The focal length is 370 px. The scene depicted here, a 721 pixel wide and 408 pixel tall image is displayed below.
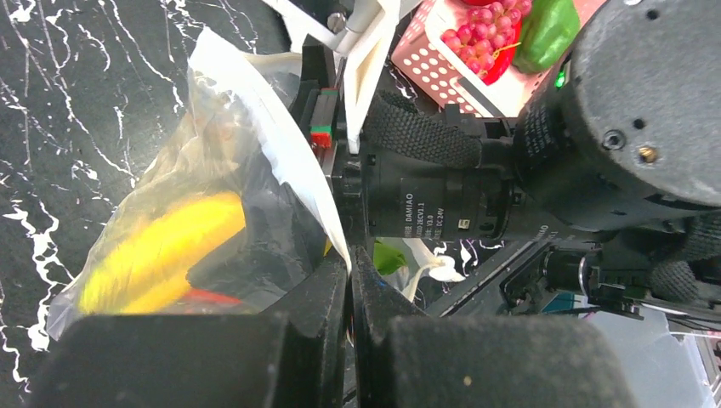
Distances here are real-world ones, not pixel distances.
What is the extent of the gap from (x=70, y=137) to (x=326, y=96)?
0.26 m

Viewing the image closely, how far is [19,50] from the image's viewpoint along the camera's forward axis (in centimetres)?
28.1

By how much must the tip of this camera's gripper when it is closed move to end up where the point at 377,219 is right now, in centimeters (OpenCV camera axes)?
(1.2, -1.2, 1.0)

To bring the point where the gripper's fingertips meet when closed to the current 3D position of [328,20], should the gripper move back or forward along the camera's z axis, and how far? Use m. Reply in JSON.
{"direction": "back", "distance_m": 0.038}

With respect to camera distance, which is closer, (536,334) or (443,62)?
(536,334)

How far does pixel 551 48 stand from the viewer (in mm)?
473

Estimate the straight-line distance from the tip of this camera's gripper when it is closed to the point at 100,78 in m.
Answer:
0.29

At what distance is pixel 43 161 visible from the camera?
285mm

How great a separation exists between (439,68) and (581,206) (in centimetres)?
32.2

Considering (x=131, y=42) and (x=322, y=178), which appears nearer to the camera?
(x=322, y=178)

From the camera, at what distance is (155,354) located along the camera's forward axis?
0.102 ft

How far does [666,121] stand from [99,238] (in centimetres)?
35.3

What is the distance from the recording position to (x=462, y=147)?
0.14 meters

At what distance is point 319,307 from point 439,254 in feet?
1.25

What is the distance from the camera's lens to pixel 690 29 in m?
0.08

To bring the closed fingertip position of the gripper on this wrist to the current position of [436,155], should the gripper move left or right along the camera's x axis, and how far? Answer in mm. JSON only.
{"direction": "right", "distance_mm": 35}

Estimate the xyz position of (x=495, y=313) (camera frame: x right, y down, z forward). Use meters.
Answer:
(0.188, 0.141, 0.488)

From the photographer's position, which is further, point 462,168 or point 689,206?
point 462,168

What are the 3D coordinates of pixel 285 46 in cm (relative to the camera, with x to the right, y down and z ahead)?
(-7.0, -16.5, 37.5)

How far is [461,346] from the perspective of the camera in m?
0.03

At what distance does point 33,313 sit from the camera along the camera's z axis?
27.9 centimetres

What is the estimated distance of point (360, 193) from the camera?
13.4 centimetres

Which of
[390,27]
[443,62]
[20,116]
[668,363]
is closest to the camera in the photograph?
[390,27]

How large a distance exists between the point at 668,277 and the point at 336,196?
12.9 centimetres

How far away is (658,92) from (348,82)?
81mm

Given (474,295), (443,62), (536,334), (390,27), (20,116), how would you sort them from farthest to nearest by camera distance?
(474,295)
(443,62)
(20,116)
(390,27)
(536,334)

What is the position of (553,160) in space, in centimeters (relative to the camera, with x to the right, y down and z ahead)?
(5.5, -1.3, 10.0)
